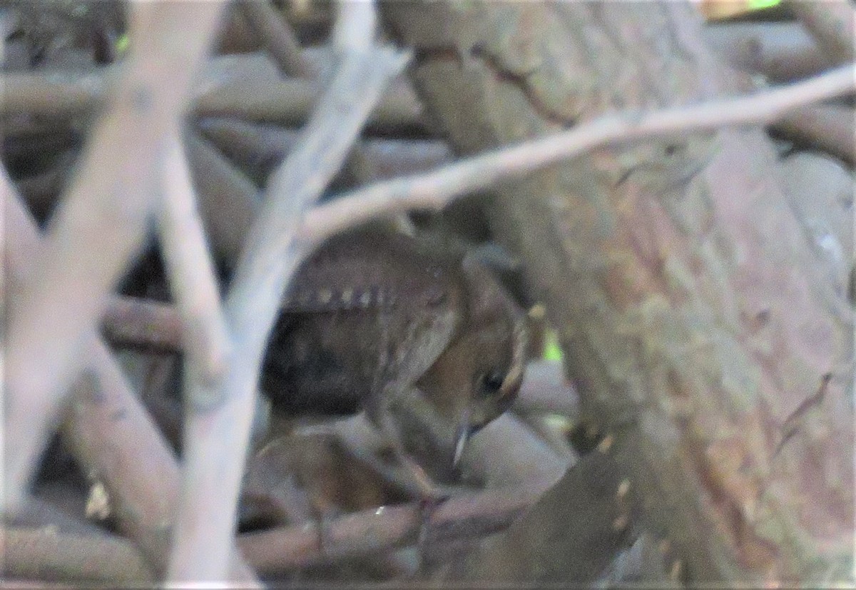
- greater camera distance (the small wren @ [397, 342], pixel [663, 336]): small wren @ [397, 342]
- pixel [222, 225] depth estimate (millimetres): 381
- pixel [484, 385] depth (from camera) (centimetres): 42
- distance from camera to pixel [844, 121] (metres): 0.41
